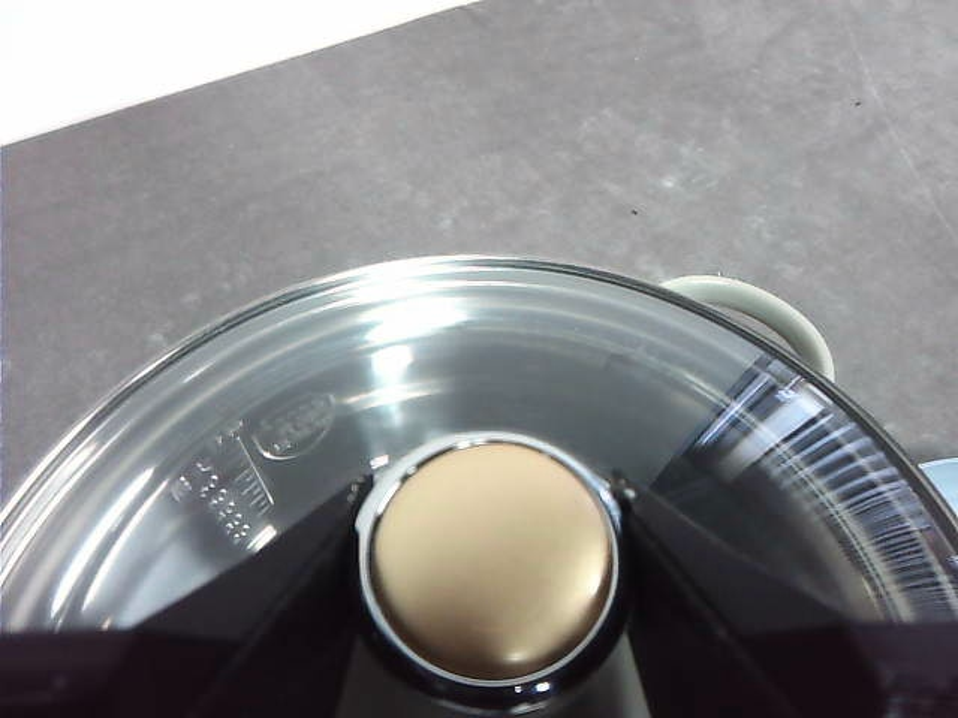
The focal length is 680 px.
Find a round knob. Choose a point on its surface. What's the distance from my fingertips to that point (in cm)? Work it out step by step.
Where the fingertips would meet: at (490, 496), depth ≈ 13.3 cm
Round knob: at (490, 564), depth ≈ 9.9 cm
Forward = object depth - fingertip depth = 9.9 - 13.3 = -3.4 cm
Right of the fingertips ≈ 0.0 cm
Down from the fingertips ≈ 0.3 cm
Straight-line distance = sqrt(forward^2 + right^2 + down^2) = sqrt((-3.4)^2 + 0.0^2 + 0.3^2) = 3.4 cm
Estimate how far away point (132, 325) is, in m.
0.382
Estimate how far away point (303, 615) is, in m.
0.098
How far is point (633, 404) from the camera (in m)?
0.176
